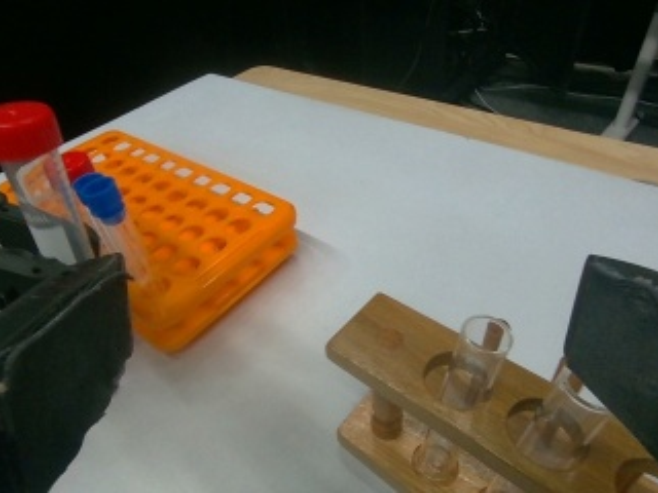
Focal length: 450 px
Need to know the nearer one: the orange rack at <206, 229> or the wooden rack at <401, 360>. Tell me briefly.
Answer:
The closer one is the wooden rack.
Can you tell if point <476, 454> is closer to the camera than point <585, 25>?
Answer:
Yes
Need to know the nearer one: point <358, 411> or point <72, 245>. Tell me briefly.
Answer:
Point <72, 245> is nearer.
hey which is further back, point <225, 333> or point <50, 261>
Tell me briefly.
Answer:
Point <225, 333>, I'd say.
Tell me how far into the scene point <344, 257> sits, measured from the camera. Tell me briefly.
Answer:
The depth is 329 mm.
